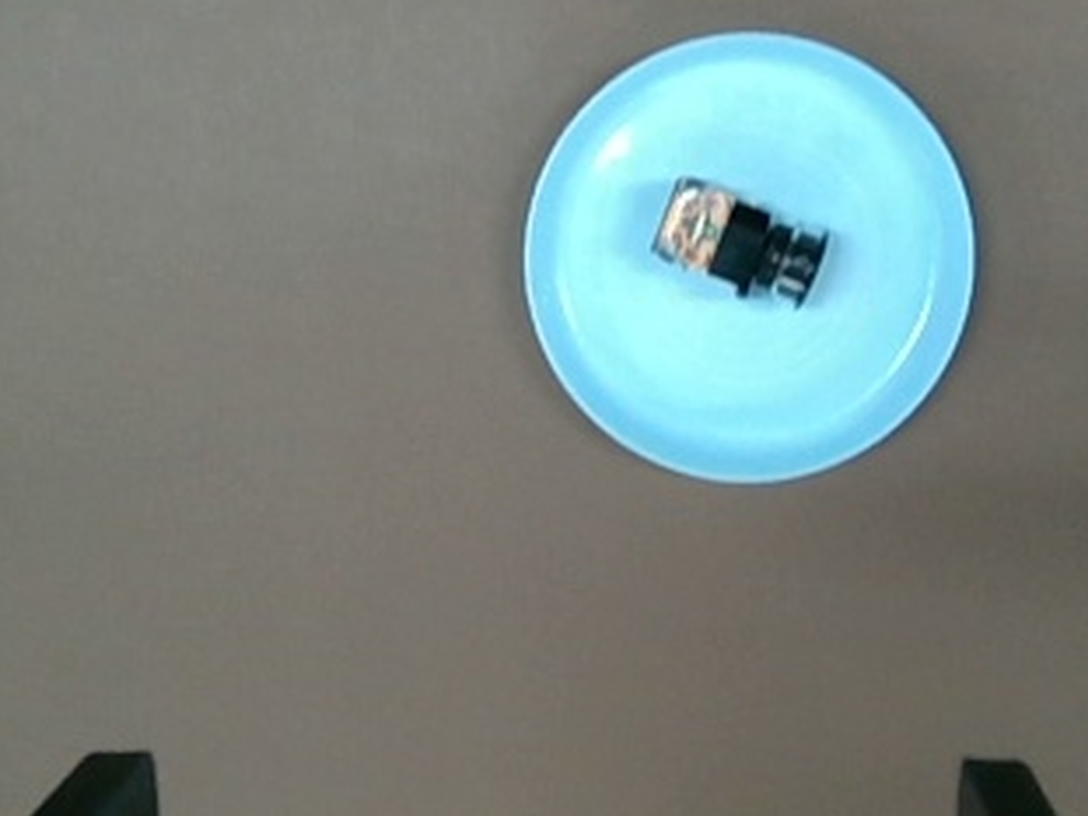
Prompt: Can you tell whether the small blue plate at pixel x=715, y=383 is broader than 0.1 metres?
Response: Yes

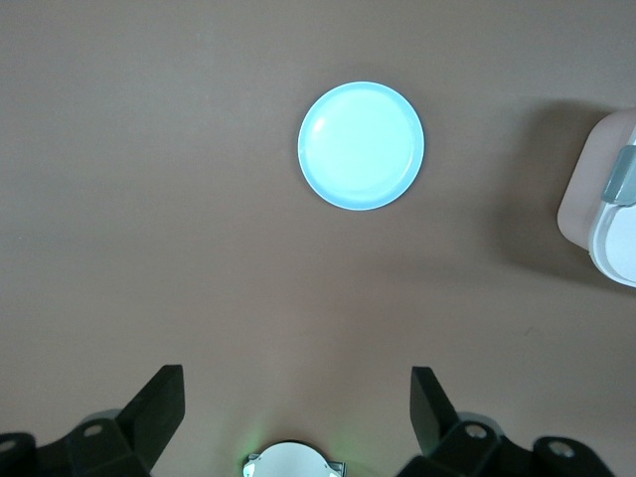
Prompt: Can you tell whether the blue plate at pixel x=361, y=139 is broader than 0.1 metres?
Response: Yes

